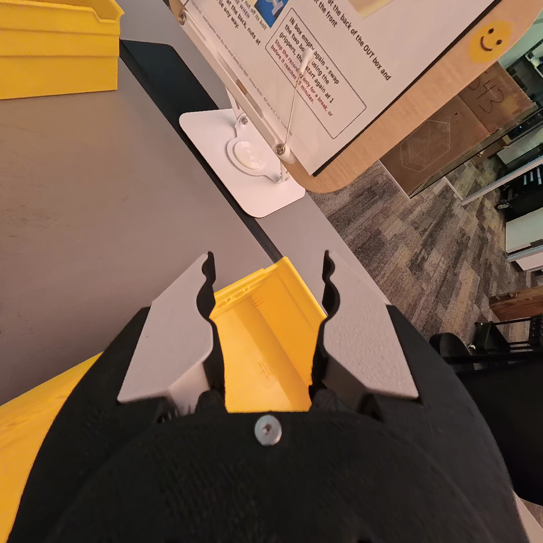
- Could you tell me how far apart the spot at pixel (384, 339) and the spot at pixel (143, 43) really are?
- Approximately 61.7 centimeters.
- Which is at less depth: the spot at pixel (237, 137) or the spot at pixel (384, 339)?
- The spot at pixel (384, 339).
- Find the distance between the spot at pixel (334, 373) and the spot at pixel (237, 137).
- Approximately 46.6 centimeters.
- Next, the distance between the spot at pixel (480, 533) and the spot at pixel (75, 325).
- Approximately 30.2 centimeters.
